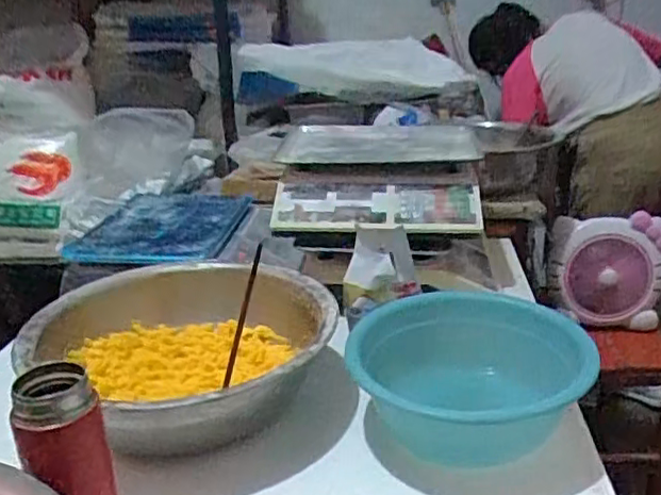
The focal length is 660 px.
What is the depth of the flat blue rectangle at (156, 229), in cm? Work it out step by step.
Endpoints: (63, 245), (230, 239)
Physical span ~ 28.8 cm
Span in pixels = sqrt((230 - 63)**2 + (245 - 239)**2) = 167 px
Distance from the camera = focal length * physical span / span in pixels = 660 * 28.8 / 167 = 113.8 cm
